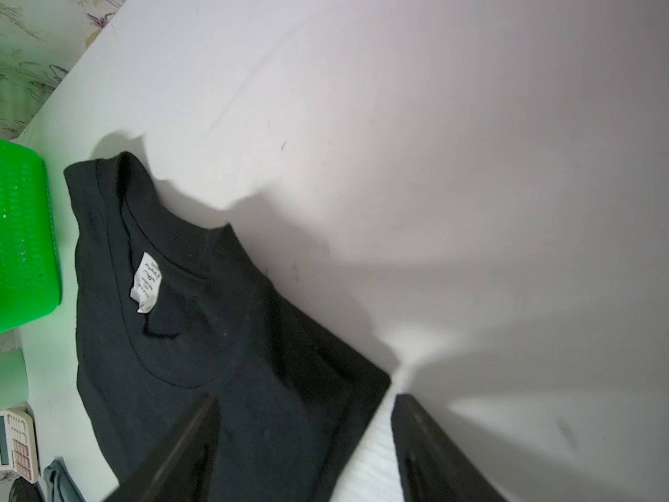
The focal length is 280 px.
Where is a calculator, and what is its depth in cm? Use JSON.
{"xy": [11, 433], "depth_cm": 56.4}
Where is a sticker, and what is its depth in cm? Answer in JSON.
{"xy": [148, 274], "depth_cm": 17.9}
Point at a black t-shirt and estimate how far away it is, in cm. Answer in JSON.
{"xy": [223, 340], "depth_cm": 13.3}
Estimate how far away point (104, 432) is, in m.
0.236
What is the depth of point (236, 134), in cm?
13.4
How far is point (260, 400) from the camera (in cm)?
12.3
